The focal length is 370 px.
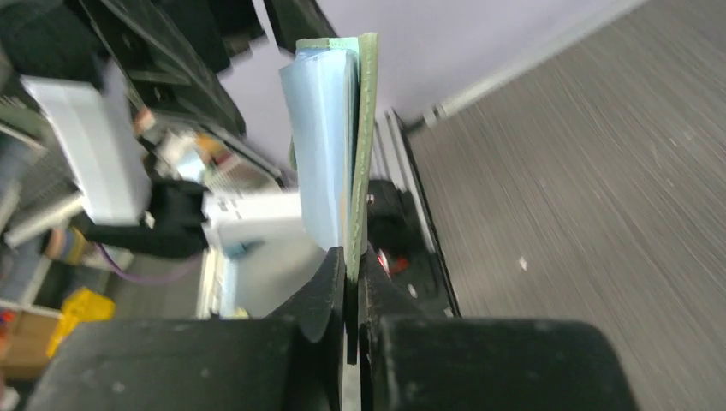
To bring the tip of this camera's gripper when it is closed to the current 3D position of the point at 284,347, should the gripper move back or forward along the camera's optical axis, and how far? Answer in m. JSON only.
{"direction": "back", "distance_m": 0.111}

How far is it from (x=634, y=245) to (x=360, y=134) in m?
0.437

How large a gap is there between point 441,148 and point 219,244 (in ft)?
1.308

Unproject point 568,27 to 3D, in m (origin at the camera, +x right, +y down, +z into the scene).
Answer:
(0.371, -0.323, 0.649)

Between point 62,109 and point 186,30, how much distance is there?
0.172m

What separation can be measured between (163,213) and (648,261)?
555 millimetres

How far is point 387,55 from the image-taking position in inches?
26.62

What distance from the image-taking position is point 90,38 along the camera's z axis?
25.9 cm

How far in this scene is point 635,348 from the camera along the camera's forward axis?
14.79 inches

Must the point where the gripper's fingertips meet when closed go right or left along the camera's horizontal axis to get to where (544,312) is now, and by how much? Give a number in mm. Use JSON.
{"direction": "right", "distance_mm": 226}

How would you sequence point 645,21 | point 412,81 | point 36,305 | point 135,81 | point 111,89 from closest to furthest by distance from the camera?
point 135,81, point 111,89, point 645,21, point 412,81, point 36,305

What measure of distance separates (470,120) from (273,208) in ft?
1.236

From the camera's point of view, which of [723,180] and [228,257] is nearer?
[723,180]

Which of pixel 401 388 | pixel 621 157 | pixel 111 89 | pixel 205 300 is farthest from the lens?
pixel 205 300

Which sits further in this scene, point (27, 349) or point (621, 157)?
point (27, 349)

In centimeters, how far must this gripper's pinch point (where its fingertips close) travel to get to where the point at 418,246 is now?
44.0

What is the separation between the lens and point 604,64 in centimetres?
53.4

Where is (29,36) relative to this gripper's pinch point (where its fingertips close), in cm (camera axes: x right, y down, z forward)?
(-22.2, -13.7, 10.1)

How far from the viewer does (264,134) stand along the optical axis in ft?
2.560

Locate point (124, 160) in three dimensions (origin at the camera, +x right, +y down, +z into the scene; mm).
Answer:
(-230, -49, 361)

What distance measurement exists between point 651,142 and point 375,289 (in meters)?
0.513

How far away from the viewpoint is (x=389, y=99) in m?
0.757

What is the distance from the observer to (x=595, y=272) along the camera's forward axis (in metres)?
0.427

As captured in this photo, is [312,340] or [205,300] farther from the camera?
[205,300]

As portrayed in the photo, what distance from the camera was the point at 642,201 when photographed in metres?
0.430

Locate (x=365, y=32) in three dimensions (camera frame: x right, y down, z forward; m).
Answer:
(0.011, -0.307, 0.636)

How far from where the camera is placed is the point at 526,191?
20.52 inches
